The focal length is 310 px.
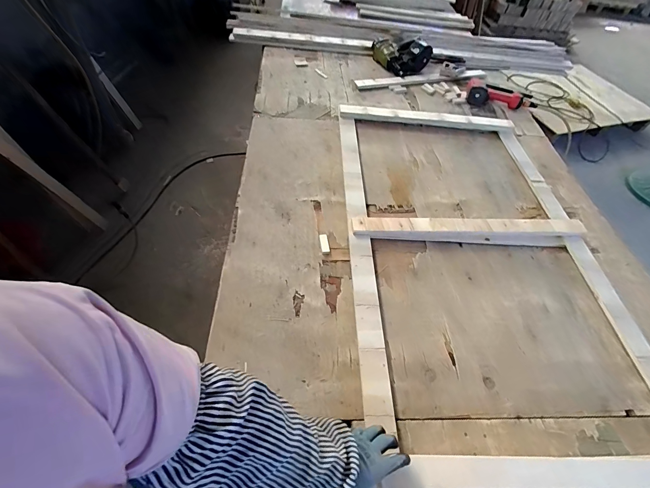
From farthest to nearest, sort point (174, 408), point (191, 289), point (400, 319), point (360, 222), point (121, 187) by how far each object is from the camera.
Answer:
point (121, 187)
point (191, 289)
point (360, 222)
point (400, 319)
point (174, 408)

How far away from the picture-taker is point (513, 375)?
2.501 ft

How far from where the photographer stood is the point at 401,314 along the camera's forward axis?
32.53 inches

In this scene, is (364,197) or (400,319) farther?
(364,197)

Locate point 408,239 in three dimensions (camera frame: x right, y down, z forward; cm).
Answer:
(25.9, -1.4, 97.3)

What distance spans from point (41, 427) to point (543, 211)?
1.334 m

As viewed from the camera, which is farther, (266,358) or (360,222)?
(360,222)

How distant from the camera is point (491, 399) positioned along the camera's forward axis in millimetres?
728

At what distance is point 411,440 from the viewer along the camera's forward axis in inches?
26.13

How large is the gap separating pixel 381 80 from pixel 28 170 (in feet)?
5.851

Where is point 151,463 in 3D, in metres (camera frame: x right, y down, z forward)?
(-0.140, 0.177, 0.254)

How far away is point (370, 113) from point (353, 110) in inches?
2.87

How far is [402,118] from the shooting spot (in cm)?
128.7

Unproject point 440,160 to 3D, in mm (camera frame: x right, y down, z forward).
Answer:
(451, -325, 1223)

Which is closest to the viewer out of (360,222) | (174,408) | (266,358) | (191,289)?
(174,408)

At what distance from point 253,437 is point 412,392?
472mm

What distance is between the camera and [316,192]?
3.523 ft

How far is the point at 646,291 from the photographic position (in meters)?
0.954

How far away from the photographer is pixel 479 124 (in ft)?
4.392

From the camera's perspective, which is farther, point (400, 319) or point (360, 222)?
point (360, 222)

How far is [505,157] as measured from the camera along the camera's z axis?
1242 mm

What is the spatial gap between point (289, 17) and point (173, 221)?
138.8 cm

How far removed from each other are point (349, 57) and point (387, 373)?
1.513m
